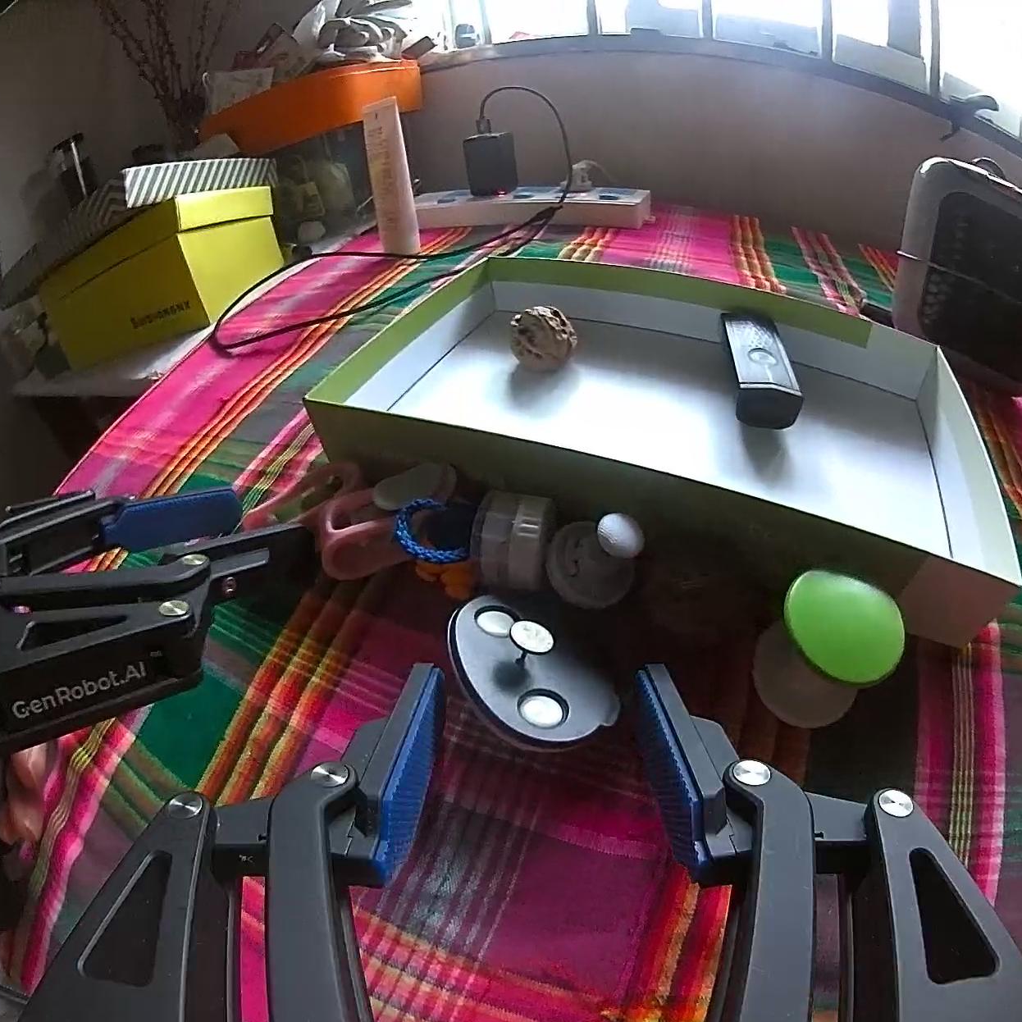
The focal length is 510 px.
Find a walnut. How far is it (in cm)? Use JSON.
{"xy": [543, 339], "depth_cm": 20.3}
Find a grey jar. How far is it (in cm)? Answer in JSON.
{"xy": [518, 538], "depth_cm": 13.0}
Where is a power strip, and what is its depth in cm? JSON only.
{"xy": [539, 206], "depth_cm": 38.3}
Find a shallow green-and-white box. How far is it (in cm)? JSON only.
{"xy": [506, 448], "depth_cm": 14.1}
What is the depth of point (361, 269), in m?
0.362
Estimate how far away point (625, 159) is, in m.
0.468
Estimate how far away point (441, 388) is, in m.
0.218
